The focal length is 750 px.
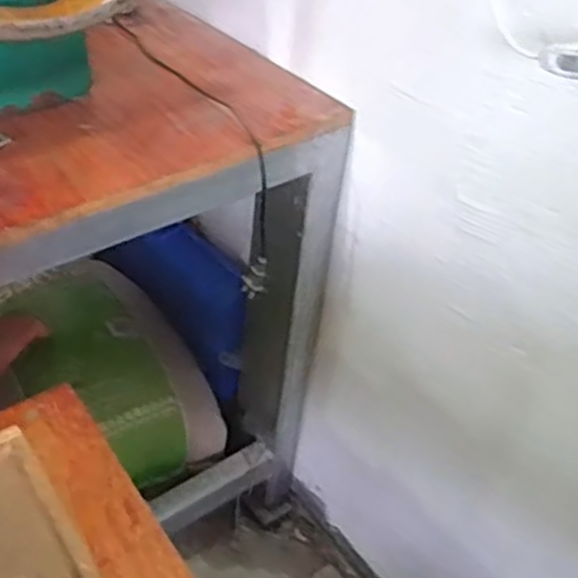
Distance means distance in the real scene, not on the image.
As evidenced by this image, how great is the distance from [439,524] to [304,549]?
29.5 cm

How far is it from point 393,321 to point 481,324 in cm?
13.8

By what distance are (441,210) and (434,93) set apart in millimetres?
127

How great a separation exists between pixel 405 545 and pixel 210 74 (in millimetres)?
723

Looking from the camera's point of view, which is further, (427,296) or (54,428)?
(427,296)

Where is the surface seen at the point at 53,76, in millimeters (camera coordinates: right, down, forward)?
(-252, -226, 756)

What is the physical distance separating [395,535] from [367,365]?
0.939 feet

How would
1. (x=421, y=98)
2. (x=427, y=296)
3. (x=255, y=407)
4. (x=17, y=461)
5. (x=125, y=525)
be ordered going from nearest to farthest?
1. (x=17, y=461)
2. (x=125, y=525)
3. (x=421, y=98)
4. (x=427, y=296)
5. (x=255, y=407)

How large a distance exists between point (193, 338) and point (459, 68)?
2.185 feet

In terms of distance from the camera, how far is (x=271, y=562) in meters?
1.250

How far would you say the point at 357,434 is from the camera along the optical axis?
3.745ft

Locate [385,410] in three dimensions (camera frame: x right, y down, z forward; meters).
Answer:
(0.122, 0.156, 1.058)

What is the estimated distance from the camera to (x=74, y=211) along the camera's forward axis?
2.167 feet

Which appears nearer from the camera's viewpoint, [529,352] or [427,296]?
[529,352]

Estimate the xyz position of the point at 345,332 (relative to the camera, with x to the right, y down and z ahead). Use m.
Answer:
(0.071, 0.055, 1.047)

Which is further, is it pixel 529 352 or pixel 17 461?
pixel 529 352

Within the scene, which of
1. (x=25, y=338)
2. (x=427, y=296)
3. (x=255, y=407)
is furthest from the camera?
(x=255, y=407)

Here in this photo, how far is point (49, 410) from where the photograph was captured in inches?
30.20

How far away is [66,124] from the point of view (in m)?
0.758

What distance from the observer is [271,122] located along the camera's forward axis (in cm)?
79.0

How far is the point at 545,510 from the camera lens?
0.868 m

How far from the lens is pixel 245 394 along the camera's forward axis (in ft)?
3.970

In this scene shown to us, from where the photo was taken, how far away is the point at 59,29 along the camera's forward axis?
0.651m
